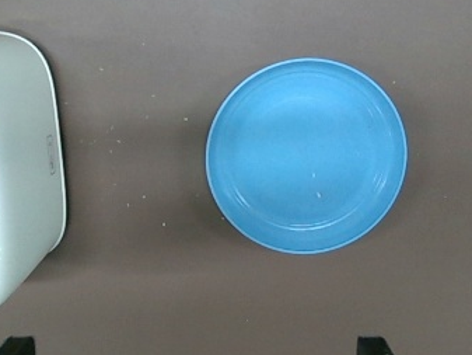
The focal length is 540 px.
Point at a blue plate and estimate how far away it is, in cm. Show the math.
Pixel: (307, 136)
Opposite edges: (206, 156), (406, 156)
Size in pixels = 406 - 206 = 200 px
Actual size ≈ 19.9 cm
Depth = focal length · actual size / size in pixels = 540 · 19.9 / 200 = 53.7 cm
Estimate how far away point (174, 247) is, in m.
0.582
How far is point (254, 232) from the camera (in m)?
0.558
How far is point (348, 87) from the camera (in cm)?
53.1
